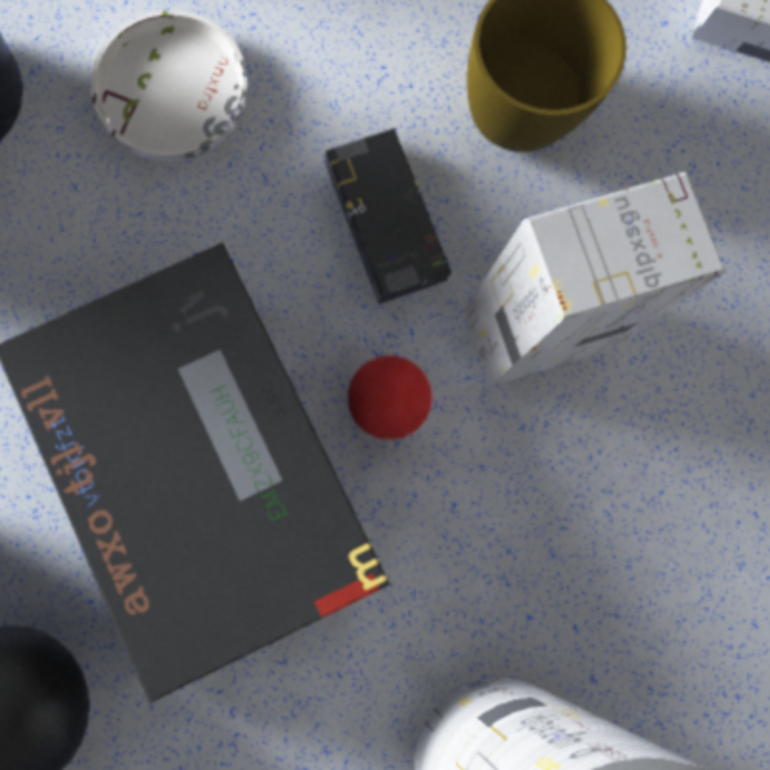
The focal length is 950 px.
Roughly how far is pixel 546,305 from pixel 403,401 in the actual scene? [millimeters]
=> 62 mm.
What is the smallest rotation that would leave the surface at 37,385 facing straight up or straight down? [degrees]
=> 0°.
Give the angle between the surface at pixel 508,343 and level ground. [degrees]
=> 90°.
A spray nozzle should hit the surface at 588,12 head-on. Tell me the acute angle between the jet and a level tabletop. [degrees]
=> 3°.
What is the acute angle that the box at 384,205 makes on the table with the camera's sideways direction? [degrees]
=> 70°.
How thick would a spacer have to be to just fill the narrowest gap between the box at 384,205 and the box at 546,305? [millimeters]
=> 11 mm.
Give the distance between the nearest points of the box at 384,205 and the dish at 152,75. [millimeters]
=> 32 mm.
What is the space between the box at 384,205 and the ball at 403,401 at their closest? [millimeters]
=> 21 mm.
